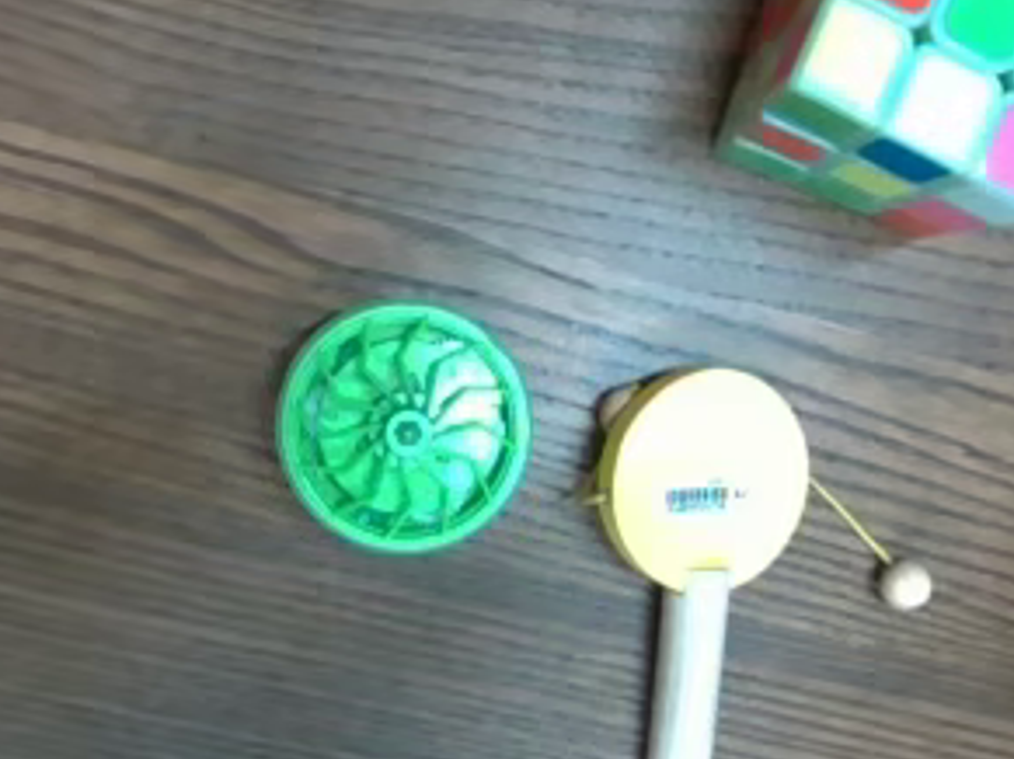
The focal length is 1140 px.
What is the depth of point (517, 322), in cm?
25.5
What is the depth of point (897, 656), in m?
0.28
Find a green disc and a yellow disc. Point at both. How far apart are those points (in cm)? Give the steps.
Green disc: pixel (405, 416), depth: about 23.0 cm
Yellow disc: pixel (705, 461), depth: about 24.9 cm
Difference across the image: about 6.4 cm
Depth difference = 24.9 - 23.0 = 1.9 cm
Distance = sqrt(difference across the image^2 + depth difference^2) = sqrt(6.4^2 + 1.9^2) = 6.7 cm
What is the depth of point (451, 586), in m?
0.26
